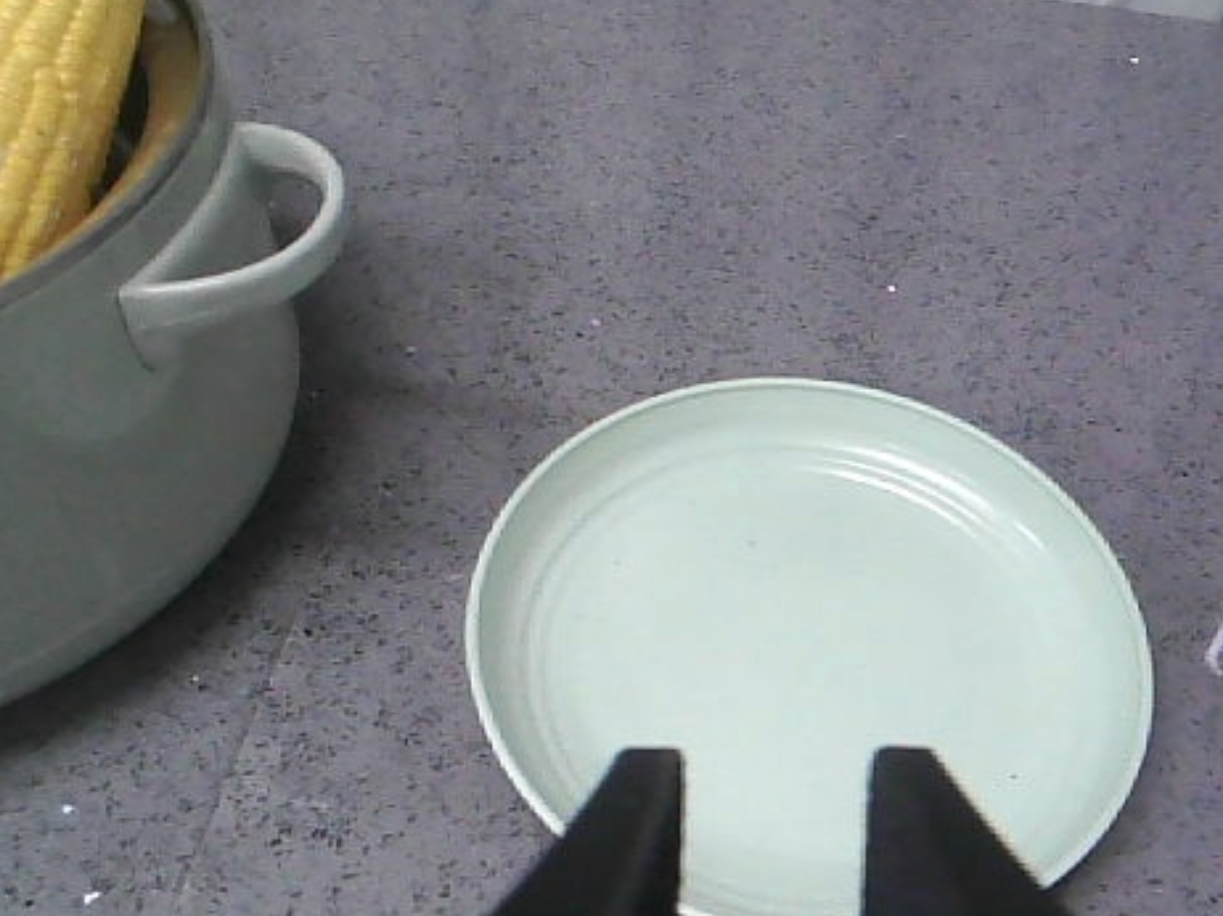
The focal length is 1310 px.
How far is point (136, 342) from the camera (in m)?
0.309
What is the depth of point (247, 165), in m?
0.343
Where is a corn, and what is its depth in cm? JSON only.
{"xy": [35, 30], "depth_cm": 32.6}
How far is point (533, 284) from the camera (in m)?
0.508
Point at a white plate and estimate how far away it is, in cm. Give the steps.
Position in the image: (771, 578)
Edges: (499, 755), (1111, 556)
Span in pixels = √((1111 - 499)² + (755 - 556)²) = 644 px
True span ≈ 19.4 cm
Depth = focal length × true span / span in pixels = 1310 × 19.4 / 644 = 39.5 cm
